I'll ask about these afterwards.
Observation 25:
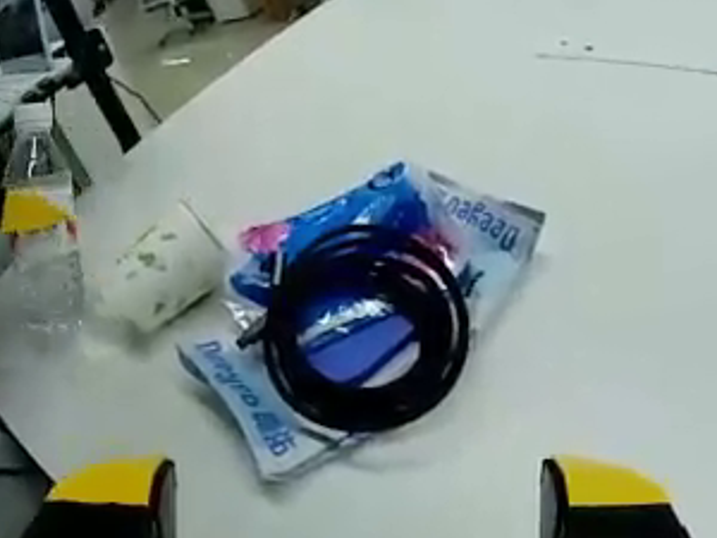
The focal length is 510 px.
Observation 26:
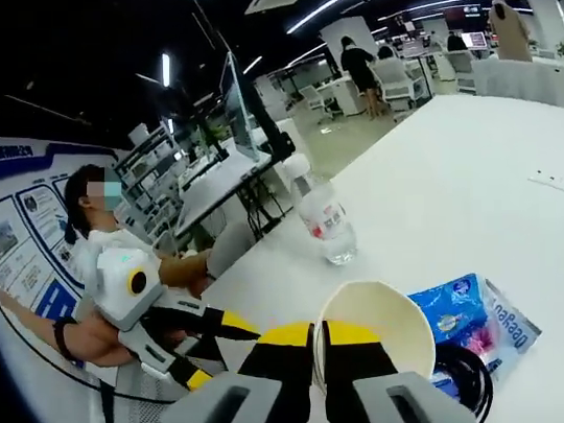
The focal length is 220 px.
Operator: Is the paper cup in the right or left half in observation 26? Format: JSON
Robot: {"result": "right"}
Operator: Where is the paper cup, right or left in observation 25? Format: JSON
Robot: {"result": "left"}
